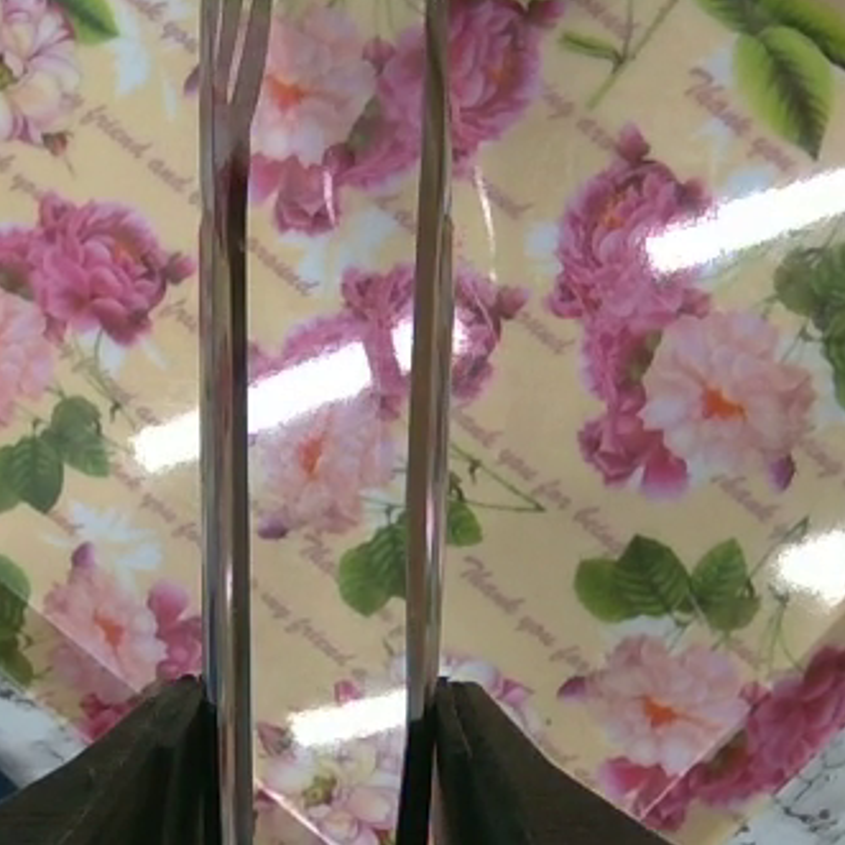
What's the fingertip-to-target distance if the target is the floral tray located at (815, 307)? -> approx. 0.124 m
